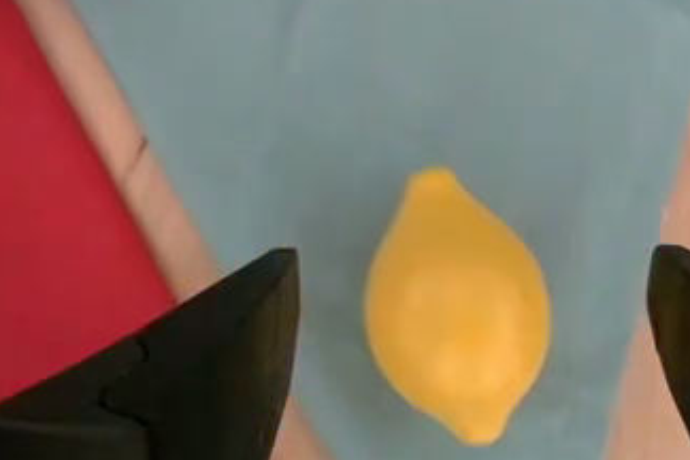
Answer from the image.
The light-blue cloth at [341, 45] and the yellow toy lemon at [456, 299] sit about 3 inches from each other.
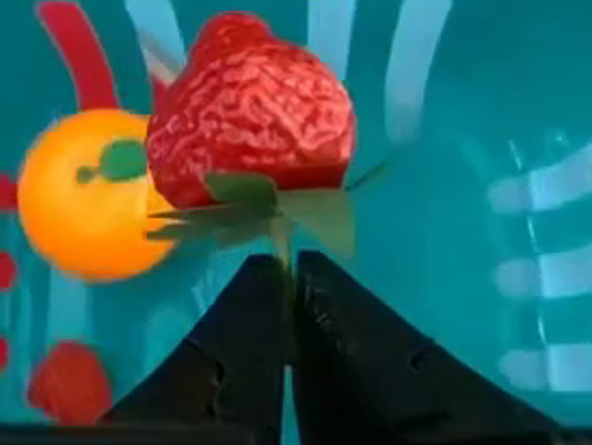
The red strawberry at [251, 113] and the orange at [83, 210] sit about 4 inches from each other.
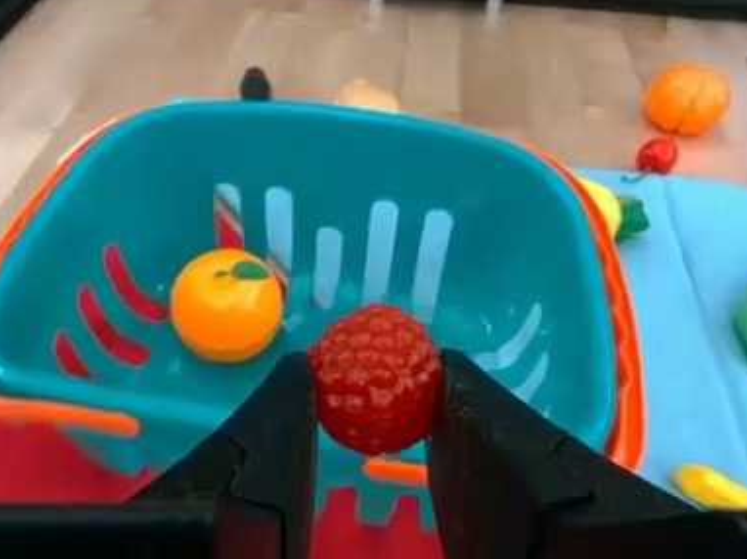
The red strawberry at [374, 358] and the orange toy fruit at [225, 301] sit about 8 inches from each other.
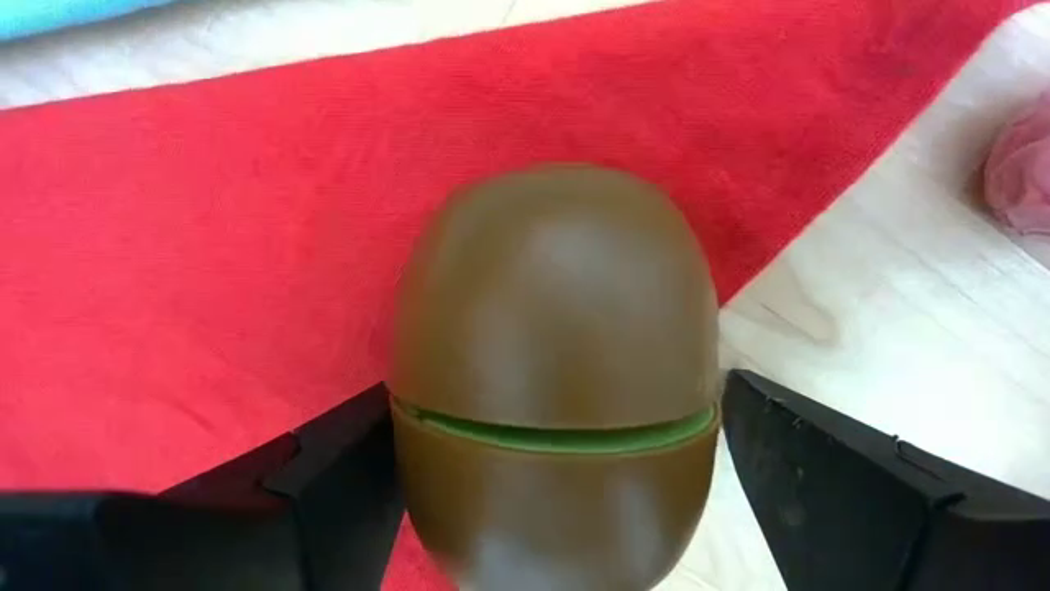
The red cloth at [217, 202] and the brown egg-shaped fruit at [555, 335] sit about 3 inches from each other.
